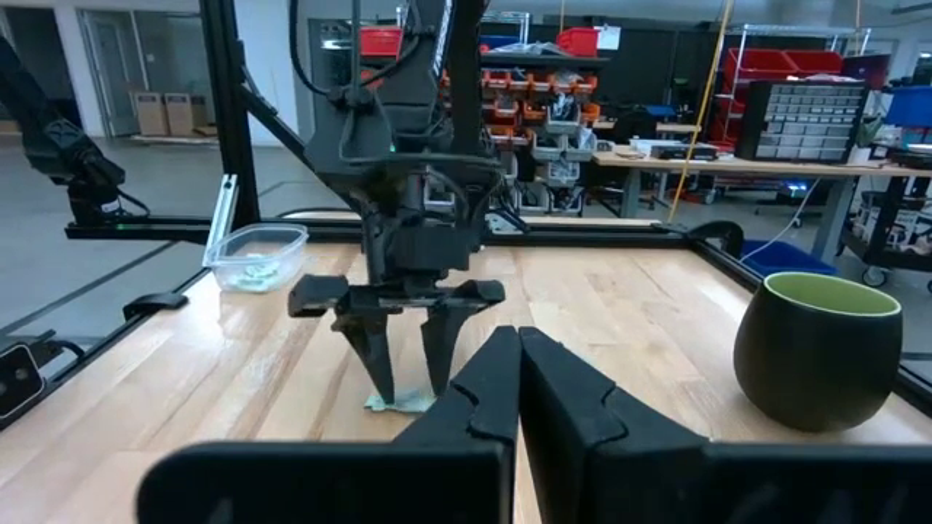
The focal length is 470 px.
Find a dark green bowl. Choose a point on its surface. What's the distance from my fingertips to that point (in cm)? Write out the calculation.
Where the fingertips would meet: at (509, 344), depth ≈ 10.9 cm
Dark green bowl: at (820, 332), depth ≈ 32.8 cm
Forward = object depth - fingertip depth = 32.8 - 10.9 = 21.9 cm
Right of the fingertips ≈ 24.0 cm
Down from the fingertips ≈ 3.0 cm
Straight-line distance = √(forward² + right² + down²) = √(21.9² + 24.0² + 3.0²) = 32.6 cm
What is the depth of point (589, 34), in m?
2.241
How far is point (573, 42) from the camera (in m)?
2.217
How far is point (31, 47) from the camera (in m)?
4.433
